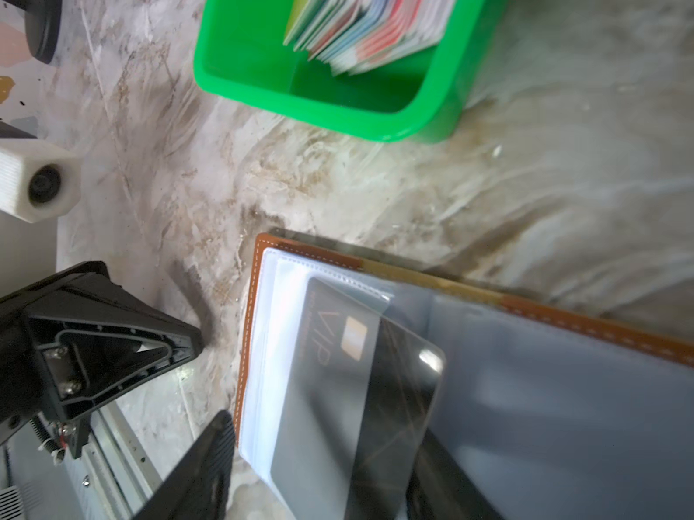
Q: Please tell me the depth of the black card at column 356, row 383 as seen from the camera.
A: 9.2cm
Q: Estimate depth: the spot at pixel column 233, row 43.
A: 10.5cm
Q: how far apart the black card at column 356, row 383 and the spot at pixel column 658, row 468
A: 6.8cm
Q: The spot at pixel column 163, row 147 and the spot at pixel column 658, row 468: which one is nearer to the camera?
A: the spot at pixel column 658, row 468
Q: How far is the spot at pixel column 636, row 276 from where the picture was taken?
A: 7.7cm
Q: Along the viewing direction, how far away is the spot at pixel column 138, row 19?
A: 21.5cm
